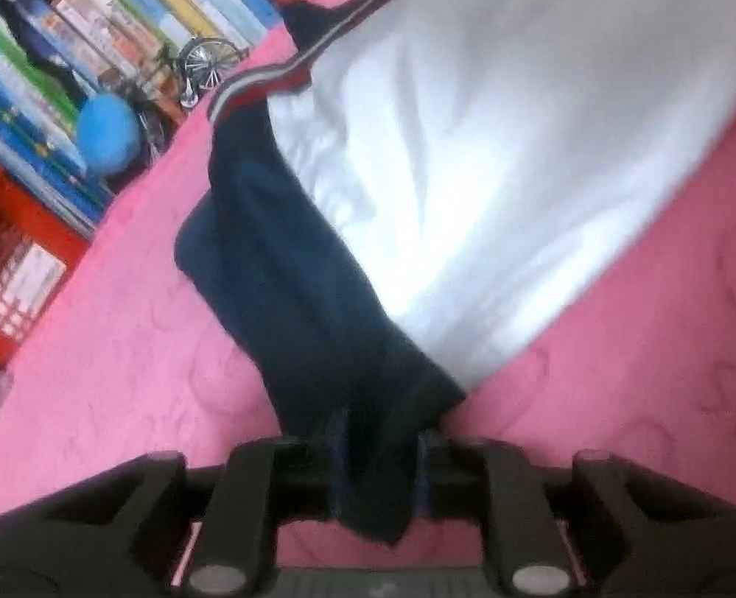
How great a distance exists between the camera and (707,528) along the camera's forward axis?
6.2cm

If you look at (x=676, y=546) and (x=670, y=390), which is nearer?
(x=676, y=546)

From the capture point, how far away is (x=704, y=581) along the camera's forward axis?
0.173 ft

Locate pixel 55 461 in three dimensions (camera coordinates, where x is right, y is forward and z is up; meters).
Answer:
(-0.181, 0.271, -0.095)

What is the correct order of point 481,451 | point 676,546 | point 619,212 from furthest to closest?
point 619,212, point 481,451, point 676,546

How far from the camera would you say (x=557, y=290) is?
0.150 metres

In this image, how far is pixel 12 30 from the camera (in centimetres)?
41.0

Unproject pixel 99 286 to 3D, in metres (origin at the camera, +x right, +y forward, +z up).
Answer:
(-0.202, 0.379, 0.009)

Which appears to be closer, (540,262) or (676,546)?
(676,546)

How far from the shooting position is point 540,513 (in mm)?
74

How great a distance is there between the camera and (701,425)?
0.372 feet

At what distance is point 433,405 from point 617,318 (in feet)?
0.187

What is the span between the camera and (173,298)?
295 millimetres

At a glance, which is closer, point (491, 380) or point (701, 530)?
point (701, 530)

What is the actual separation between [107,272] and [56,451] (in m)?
0.155

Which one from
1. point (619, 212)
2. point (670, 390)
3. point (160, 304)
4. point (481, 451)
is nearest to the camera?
point (481, 451)

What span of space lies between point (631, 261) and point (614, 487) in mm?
91

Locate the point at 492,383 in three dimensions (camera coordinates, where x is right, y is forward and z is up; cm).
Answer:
(3.6, 15.4, -2.4)

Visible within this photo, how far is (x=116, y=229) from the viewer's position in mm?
436

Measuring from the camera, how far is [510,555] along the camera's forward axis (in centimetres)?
6.4

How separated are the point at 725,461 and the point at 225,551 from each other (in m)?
0.109

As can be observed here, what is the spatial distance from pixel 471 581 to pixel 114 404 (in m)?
0.252

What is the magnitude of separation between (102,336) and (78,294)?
0.335 ft
